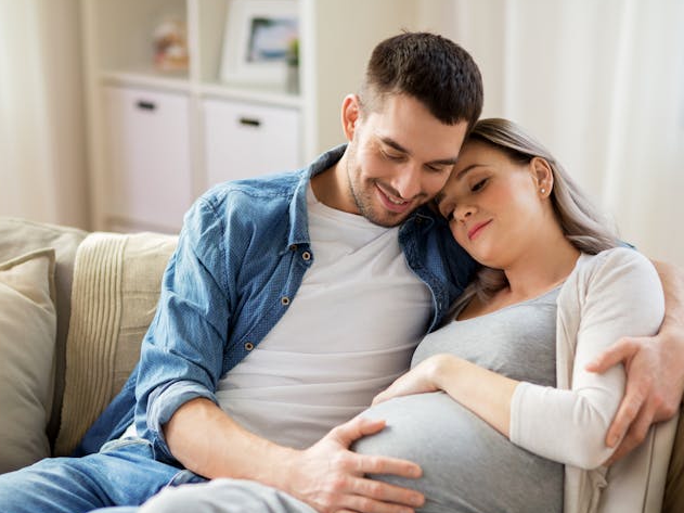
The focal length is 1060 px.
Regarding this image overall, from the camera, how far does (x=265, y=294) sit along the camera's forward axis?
1827mm

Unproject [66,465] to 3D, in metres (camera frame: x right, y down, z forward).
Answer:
(-0.45, 0.34, 1.73)

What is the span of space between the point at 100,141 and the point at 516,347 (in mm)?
2598

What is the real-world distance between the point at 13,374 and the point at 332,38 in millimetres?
1707

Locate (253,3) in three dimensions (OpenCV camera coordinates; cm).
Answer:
(-30, -85, 358)

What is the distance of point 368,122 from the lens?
184 cm

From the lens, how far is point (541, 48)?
3.12 metres

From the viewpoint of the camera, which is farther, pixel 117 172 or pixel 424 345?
pixel 117 172

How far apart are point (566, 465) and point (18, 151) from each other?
2667mm

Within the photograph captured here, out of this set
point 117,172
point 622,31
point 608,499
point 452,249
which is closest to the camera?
point 608,499

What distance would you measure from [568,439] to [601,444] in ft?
0.16

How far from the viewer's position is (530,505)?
1.56m

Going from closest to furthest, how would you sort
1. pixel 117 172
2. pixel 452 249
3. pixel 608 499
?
pixel 608 499 < pixel 452 249 < pixel 117 172

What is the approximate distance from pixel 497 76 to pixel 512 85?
12 centimetres

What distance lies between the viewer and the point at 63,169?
3.96 m

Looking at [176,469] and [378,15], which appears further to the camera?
[378,15]

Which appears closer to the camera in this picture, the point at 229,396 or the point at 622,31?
the point at 229,396

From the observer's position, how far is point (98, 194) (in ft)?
13.0

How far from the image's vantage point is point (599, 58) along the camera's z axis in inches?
119

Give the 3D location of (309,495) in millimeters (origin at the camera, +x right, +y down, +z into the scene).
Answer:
(-48, 355, 1577)

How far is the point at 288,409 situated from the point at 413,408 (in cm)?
24

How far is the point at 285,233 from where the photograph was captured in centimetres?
187

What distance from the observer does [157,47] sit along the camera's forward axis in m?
3.97
